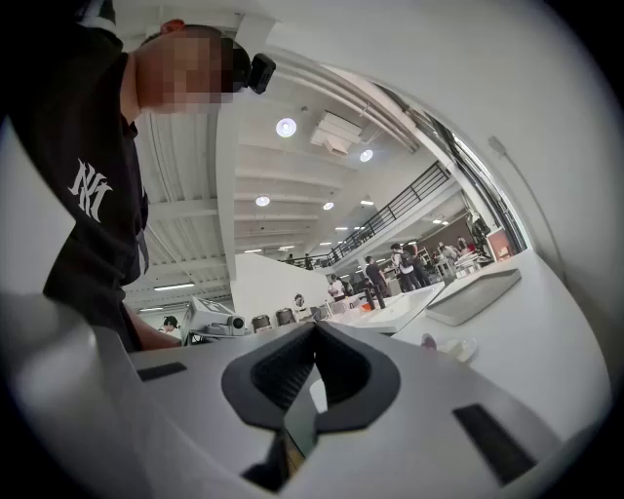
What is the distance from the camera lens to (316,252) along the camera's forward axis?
7382 mm

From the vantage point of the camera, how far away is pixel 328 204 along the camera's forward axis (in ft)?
20.566

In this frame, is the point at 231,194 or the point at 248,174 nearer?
the point at 231,194

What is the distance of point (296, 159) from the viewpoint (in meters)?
4.108

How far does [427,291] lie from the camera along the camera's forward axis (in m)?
0.865

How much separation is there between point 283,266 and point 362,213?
395.8 cm

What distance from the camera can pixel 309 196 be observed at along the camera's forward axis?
5.785 meters

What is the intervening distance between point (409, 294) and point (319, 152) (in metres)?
4.647

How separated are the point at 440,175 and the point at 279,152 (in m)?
5.015

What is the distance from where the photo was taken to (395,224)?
4.881 m

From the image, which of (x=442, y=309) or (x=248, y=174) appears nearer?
(x=442, y=309)

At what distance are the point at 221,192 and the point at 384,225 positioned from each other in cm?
532.1

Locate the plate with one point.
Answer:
(458, 348)

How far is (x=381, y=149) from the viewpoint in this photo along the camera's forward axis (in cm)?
436.4

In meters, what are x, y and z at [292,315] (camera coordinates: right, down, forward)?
(-0.798, 2.105, 4.631)

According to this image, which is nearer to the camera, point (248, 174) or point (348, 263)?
point (248, 174)

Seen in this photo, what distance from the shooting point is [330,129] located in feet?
10.927

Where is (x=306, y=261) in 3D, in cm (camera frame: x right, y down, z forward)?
(-45.2, 47.3, 701.2)
